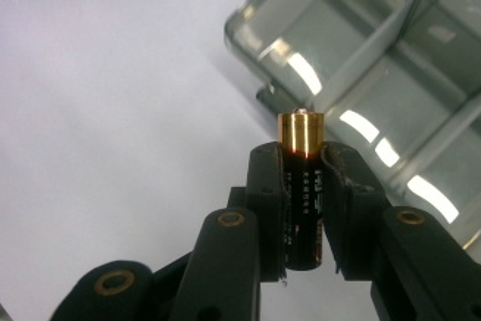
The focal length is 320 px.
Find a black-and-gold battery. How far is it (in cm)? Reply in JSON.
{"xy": [300, 124], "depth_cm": 10.2}
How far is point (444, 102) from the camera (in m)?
0.158
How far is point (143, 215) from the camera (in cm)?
17.8
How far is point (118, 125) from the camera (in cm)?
18.2
